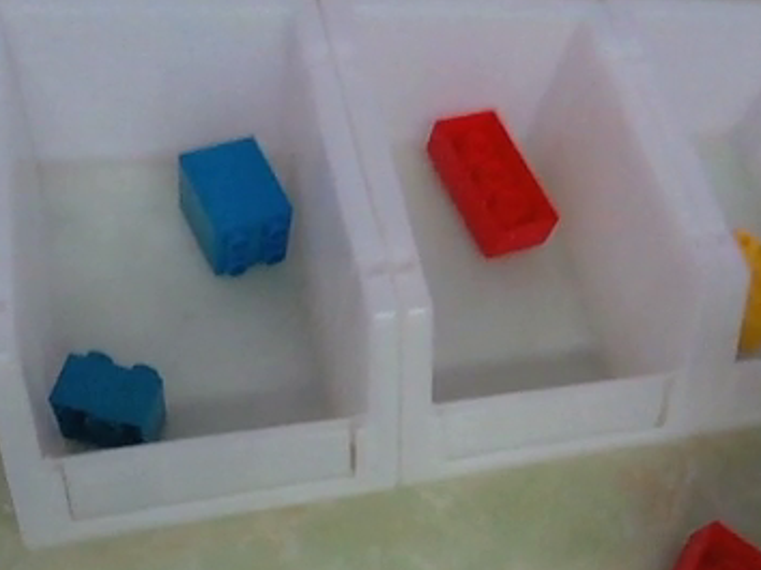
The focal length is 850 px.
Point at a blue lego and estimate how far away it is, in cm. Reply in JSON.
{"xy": [235, 205], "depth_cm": 32.1}
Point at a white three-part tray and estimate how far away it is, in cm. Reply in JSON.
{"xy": [388, 358], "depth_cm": 27.0}
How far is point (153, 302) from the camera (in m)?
0.33
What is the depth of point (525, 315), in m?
0.37
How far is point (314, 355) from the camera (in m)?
0.34
